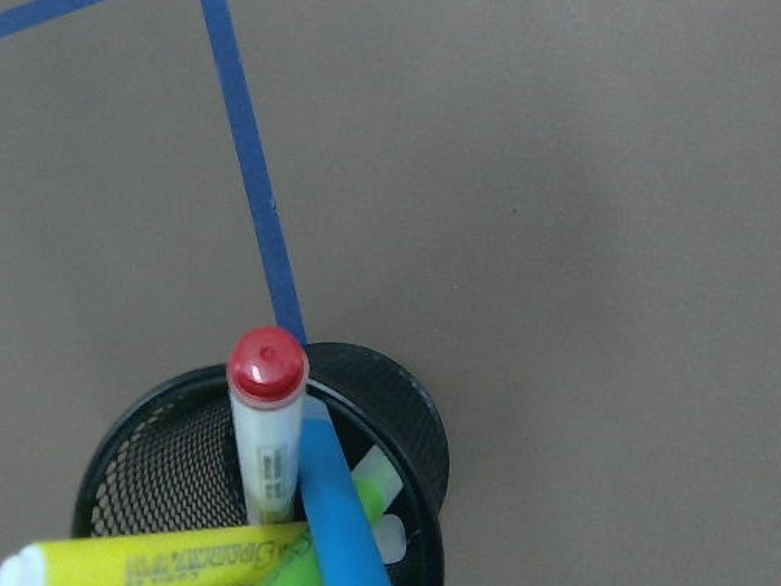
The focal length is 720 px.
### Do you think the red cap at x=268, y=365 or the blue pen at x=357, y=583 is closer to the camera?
Should be the red cap.

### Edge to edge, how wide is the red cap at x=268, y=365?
1.5 cm

